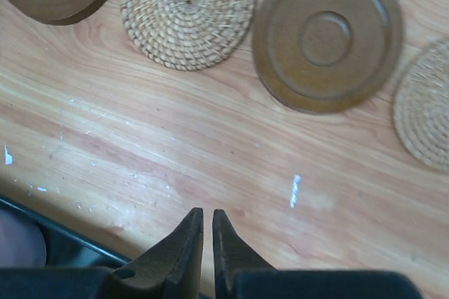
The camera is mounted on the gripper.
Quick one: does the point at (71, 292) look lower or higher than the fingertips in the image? Lower
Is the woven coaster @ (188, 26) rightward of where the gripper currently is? No
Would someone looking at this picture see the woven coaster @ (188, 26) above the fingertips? Yes
